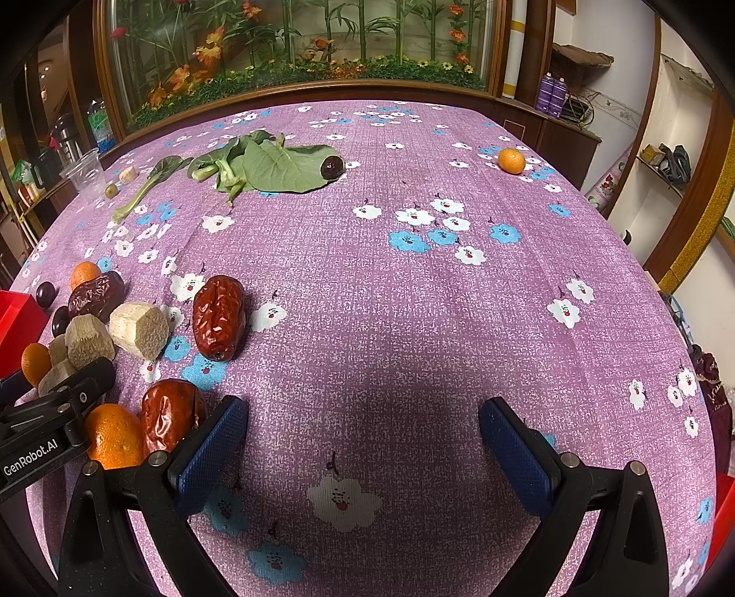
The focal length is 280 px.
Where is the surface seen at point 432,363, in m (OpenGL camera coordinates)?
(0.032, -0.022, -0.127)

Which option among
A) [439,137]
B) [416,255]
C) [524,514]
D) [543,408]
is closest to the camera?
[524,514]

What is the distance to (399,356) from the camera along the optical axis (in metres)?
0.129

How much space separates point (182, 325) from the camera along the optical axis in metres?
0.139

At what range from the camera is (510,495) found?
88mm

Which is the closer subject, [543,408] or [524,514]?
[524,514]

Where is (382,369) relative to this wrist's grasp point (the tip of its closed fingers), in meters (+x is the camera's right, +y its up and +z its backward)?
(0.007, 0.013, 0.004)

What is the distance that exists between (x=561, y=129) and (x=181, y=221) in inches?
58.28

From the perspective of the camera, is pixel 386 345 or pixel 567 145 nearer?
pixel 386 345

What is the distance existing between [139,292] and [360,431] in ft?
0.568

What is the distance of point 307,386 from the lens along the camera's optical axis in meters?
0.120

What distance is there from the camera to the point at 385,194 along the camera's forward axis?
215 mm

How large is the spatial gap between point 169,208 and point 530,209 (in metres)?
0.348

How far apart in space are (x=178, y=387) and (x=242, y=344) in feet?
0.144

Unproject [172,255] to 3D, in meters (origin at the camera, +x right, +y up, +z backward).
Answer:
(-0.141, 0.046, -0.171)

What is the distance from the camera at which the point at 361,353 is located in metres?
0.130

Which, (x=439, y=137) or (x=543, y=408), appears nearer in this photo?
(x=543, y=408)

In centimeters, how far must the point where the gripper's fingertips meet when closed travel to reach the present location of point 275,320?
5.9

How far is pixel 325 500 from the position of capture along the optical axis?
0.091m

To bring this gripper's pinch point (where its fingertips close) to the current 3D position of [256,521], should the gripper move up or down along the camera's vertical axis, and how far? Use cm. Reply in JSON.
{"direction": "down", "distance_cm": 4.4}

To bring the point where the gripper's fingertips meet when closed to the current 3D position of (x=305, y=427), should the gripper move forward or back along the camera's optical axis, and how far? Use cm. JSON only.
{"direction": "back", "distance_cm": 2.0}

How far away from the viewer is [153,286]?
0.505ft

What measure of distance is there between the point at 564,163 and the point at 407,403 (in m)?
1.537

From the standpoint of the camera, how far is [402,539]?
0.266 ft

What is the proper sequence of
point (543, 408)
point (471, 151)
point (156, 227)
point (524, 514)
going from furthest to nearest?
point (471, 151)
point (156, 227)
point (543, 408)
point (524, 514)

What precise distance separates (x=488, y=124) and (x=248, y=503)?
56.8 cm

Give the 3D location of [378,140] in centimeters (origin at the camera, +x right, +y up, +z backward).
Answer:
(1.9, 21.9, -30.1)
